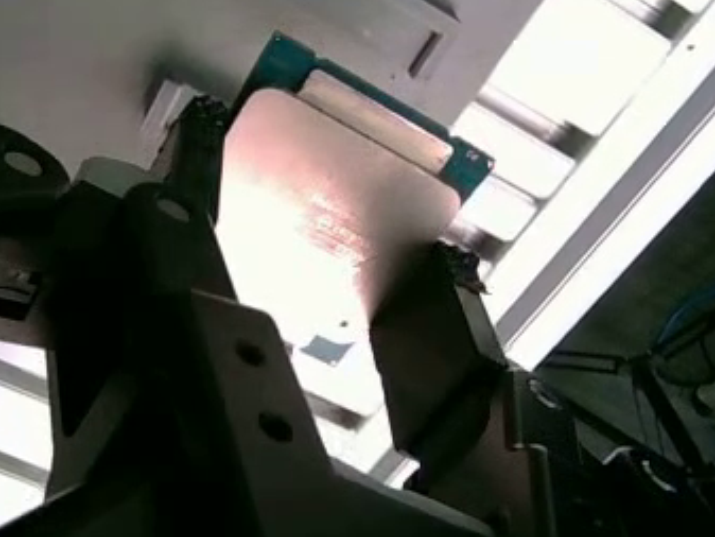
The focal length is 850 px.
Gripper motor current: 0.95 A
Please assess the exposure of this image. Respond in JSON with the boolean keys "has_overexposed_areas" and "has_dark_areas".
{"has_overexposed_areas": true, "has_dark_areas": true}
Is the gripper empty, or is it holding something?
It is holding something.
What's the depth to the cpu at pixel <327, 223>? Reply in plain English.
Looking through the camera, the cpu at pixel <327, 223> is about 5.9 inches away.
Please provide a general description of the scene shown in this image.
A dark two-fingered gripper is holding a flat metallic plate with rounded corners, mounted on a green board. Behind it are a plain grey surface and bright white structures with a pale rail. A darker area containing a frame and cables is visible on the right.
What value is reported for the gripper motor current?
0.95 A
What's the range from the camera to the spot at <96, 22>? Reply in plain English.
The camera is separated from the spot at <96, 22> by 8.3 inches.
